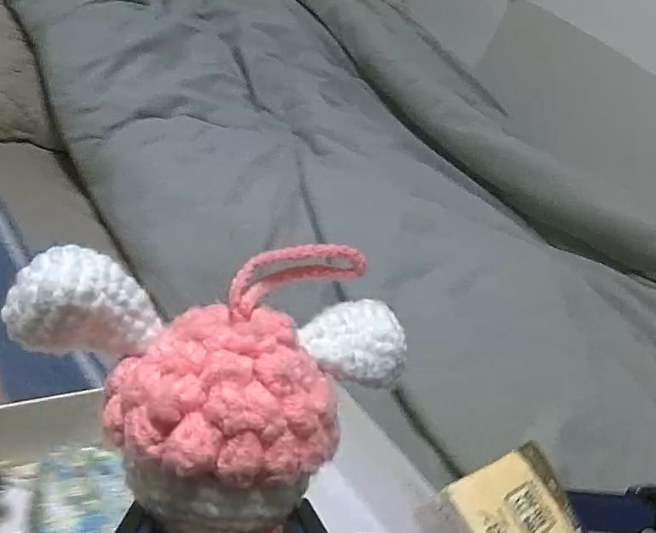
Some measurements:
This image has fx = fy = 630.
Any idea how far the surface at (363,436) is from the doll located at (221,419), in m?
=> Around 0.33 m.
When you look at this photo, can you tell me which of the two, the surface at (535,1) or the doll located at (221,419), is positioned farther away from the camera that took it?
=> Looks like the surface at (535,1).
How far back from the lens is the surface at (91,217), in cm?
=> That's 63 cm.
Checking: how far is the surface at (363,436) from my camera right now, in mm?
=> Its depth is about 424 mm.
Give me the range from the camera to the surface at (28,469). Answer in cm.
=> Around 29 cm.
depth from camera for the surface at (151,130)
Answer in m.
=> Roughly 0.61 m.
